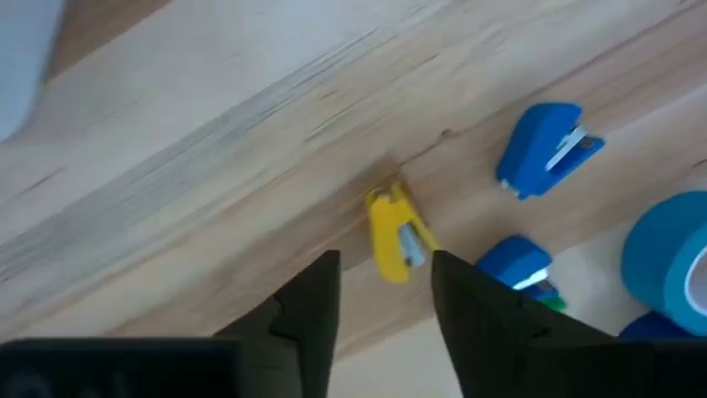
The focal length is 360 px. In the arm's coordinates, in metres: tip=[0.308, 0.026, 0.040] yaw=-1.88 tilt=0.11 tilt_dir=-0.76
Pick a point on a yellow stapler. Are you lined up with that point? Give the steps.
Yellow stapler: pixel (401, 236)
Going straight down, the gripper lands at: (376, 227)
Gap right in the picture ≈ 0.010 m
Gap up in the picture ≈ -0.004 m
Picture right, in the arm's axes = (cos(yaw), sin(yaw)) = (cos(-1.88), sin(-1.88)) = (-0.304, -0.953)
Picture up, in the arm's axes = (-sin(yaw), cos(yaw)) = (0.953, -0.304)
Move = gap right × picture right + gap up × picture up = 0.010 × (-0.304, -0.953) + (-0.004) × (0.953, -0.304) = (-0.007, -0.008) m
New position = tip + move = (0.308, 0.026) + (-0.007, -0.008) = (0.301, 0.018) m
Length of the move = √((-0.007)² + (-0.008)²) = 0.011 m
Lined up (within 0.02 m)? 0.011 < 0.02, so yes
